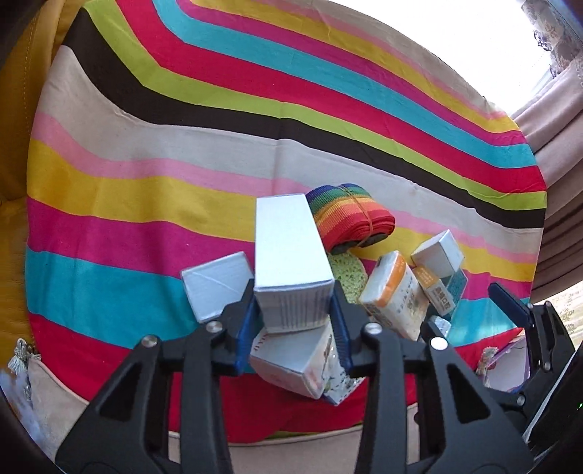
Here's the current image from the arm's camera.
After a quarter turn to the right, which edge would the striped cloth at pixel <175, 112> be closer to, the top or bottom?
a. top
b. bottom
a.
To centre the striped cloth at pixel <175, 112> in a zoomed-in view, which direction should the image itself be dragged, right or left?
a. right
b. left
a.
